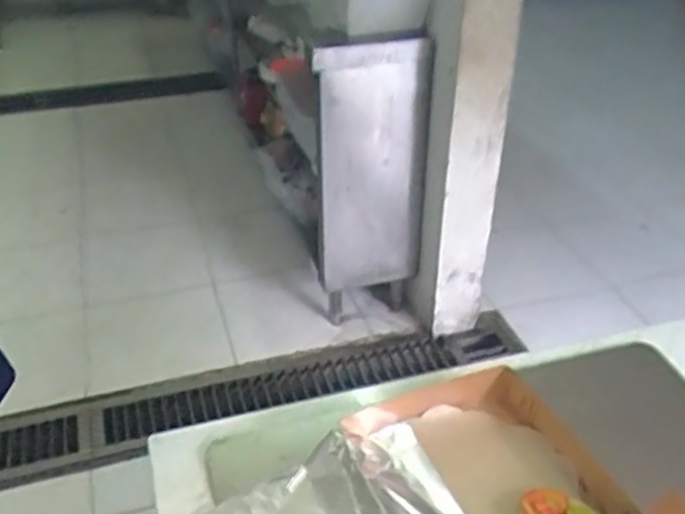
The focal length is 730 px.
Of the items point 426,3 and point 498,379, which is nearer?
point 498,379

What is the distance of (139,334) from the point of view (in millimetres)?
2199

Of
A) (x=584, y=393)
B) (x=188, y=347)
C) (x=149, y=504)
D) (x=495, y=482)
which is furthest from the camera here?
(x=188, y=347)

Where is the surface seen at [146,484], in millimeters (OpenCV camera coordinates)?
(-462, 533, 1724)

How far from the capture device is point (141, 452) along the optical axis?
5.827 feet

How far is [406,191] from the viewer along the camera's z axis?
6.181ft

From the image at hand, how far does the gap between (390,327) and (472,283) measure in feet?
0.963

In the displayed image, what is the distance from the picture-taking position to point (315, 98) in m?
1.700

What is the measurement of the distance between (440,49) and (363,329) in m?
0.916

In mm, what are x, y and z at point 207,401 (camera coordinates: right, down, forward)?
(-356, 381, 1939)

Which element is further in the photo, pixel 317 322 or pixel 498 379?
pixel 317 322

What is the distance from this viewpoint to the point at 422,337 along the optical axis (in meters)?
2.158

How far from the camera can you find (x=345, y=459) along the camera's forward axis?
0.759 metres

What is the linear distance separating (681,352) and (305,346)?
1.295 metres

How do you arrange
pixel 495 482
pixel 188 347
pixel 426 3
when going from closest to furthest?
pixel 495 482, pixel 426 3, pixel 188 347

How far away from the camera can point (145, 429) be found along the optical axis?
1.854 m

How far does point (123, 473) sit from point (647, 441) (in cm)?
130.4

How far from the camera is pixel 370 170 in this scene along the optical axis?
1848 mm

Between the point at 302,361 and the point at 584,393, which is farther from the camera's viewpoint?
the point at 302,361

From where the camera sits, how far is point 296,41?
5.768 ft

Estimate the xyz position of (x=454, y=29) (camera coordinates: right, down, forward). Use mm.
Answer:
(230, -467, 1508)

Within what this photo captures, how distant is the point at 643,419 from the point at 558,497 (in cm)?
17.3

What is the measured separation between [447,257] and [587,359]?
111.5 cm
